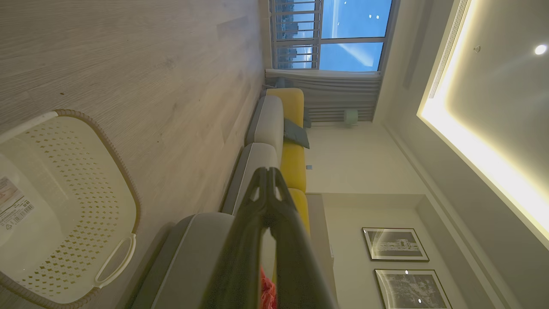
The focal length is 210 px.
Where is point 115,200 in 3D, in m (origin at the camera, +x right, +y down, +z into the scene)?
(-0.354, 0.118, 0.466)

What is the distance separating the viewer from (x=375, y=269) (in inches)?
93.67

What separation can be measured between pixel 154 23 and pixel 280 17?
3556 millimetres

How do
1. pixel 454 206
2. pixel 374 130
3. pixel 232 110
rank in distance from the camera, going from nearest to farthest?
pixel 232 110 → pixel 454 206 → pixel 374 130

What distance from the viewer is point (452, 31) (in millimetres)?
2784

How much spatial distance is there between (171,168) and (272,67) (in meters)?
3.588

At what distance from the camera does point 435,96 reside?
3199 millimetres

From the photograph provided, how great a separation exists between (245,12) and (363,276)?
3.244 metres

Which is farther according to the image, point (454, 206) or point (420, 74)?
point (420, 74)

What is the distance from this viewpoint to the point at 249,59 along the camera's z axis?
2.502 m

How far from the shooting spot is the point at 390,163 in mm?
3326

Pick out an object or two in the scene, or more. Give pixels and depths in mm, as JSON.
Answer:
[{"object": "seat", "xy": [188, 258], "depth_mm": 677}, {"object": "basket", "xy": [86, 180], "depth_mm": 441}]

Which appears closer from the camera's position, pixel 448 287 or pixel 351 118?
pixel 448 287

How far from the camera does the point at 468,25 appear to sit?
8.871 feet

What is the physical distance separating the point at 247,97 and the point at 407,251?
2719 millimetres

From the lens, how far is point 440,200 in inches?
107.45

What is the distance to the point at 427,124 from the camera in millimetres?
3129

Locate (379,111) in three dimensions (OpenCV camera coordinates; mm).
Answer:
(2213, -758, 4259)
